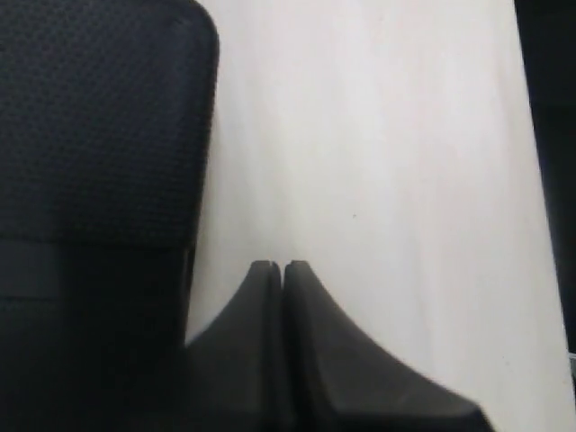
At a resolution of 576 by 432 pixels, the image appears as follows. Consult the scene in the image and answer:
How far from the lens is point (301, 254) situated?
0.173 meters

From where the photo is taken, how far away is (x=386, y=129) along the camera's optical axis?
18.4 centimetres

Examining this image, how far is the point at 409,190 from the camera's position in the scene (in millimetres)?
189

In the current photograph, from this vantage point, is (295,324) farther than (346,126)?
No

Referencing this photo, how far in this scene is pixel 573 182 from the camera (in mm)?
221

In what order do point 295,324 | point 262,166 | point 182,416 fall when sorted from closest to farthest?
point 182,416
point 295,324
point 262,166

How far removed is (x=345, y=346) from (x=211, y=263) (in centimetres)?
9.5

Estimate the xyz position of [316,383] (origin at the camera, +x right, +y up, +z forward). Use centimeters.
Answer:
(0.4, -2.6, 6.2)

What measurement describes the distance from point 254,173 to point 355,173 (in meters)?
0.042

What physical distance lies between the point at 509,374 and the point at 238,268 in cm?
14.4

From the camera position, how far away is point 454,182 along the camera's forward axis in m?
0.197

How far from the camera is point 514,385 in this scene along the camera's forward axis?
0.213 metres

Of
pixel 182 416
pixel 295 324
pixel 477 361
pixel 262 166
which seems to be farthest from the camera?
pixel 477 361

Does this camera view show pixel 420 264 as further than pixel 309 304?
Yes

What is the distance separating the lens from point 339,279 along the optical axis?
7.07 inches

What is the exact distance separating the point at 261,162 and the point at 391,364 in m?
0.108

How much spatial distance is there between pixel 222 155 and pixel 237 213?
2.2 cm

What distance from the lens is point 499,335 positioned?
20.9cm

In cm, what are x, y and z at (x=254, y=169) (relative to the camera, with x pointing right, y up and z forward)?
(-1.2, 1.0, 16.6)

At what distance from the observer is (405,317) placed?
0.191 metres

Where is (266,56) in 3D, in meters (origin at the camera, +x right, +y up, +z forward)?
(-0.007, 0.052, 0.165)

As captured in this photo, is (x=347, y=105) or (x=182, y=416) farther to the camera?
(x=347, y=105)

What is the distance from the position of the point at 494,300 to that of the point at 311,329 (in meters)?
0.159
